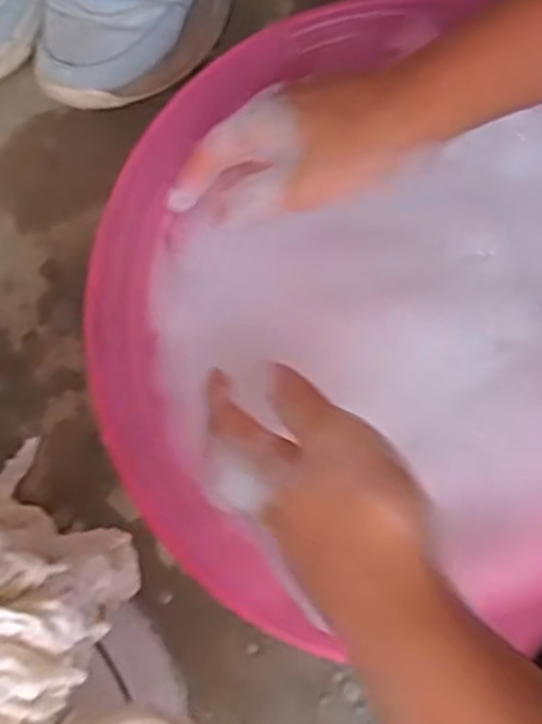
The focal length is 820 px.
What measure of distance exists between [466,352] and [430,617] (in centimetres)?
19.9

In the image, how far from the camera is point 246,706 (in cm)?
53.3

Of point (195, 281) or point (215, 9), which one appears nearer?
point (195, 281)

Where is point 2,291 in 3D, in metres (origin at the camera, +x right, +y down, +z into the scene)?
(-0.183, -0.049, 0.558)

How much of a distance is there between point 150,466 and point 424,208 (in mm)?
212

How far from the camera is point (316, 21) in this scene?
43.0 centimetres

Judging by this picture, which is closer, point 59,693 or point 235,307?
point 59,693

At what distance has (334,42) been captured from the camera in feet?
1.431

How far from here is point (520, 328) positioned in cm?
45.6

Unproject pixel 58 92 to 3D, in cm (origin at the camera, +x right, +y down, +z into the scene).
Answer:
(-13.7, -17.3, 50.8)

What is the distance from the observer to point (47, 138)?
56.1cm

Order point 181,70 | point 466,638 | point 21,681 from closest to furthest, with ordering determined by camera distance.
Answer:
point 21,681 < point 466,638 < point 181,70

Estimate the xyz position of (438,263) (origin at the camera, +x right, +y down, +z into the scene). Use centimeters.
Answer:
(9.8, -5.8, 46.9)

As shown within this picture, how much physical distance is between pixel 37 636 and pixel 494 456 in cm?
26.7

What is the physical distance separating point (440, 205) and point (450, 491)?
16.1cm

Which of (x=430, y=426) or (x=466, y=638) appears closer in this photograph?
(x=466, y=638)

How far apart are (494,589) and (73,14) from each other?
42.4cm

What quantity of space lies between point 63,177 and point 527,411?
0.340 m

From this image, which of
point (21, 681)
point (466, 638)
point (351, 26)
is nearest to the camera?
point (21, 681)

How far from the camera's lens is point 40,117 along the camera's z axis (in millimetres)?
564

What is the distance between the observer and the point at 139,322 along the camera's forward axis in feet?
1.496

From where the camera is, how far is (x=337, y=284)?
464 mm

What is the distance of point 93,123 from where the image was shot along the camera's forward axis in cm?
55.4
